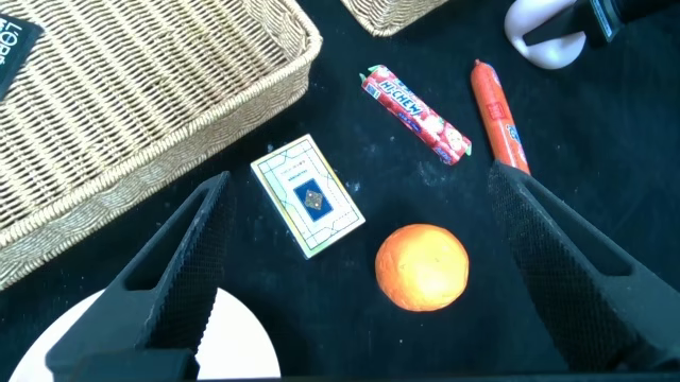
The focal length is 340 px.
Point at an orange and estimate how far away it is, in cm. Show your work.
Location: (421, 260)
Endpoints: (376, 267), (468, 267)
Apparent size = 468 - 376 = 92 px
True size ~ 6.9 cm
Distance from the camera = focal length * true size / apparent size = 340 * 6.9 / 92 = 25.5 cm
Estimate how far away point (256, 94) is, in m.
0.262
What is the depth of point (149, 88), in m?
0.302
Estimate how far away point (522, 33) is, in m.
0.400
